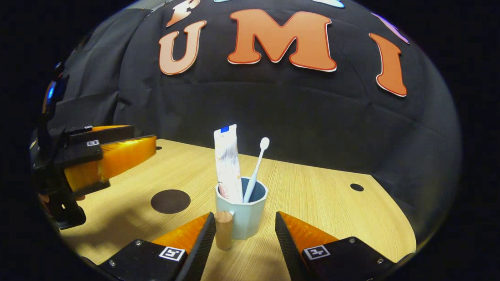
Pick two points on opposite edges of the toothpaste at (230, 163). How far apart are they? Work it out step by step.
Real span ≈ 3.3 cm
Endpoints: (216, 165), (239, 163)
Span in pixels = √((239 - 216)² + (165 - 163)²) = 23 px
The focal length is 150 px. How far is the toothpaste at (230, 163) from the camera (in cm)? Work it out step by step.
Depth = focal length × real span / span in pixels = 150 × 3.3 / 23 = 21.5 cm
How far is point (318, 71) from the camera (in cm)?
32.9
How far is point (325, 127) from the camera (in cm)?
41.6
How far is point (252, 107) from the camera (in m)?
0.471
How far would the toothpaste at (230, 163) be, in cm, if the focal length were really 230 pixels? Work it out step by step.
Depth = focal length × real span / span in pixels = 230 × 3.3 / 23 = 33.0 cm
